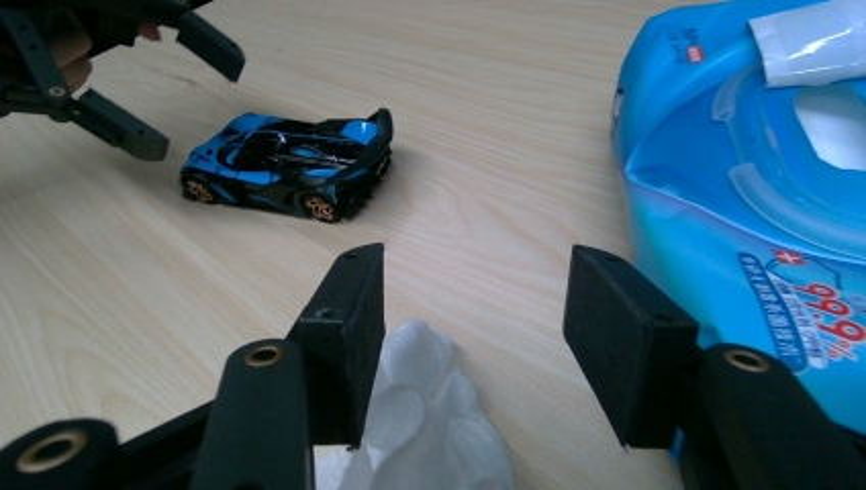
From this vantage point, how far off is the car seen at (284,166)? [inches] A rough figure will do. Approximately 10 in.
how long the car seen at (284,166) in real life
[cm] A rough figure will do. Approximately 13 cm.
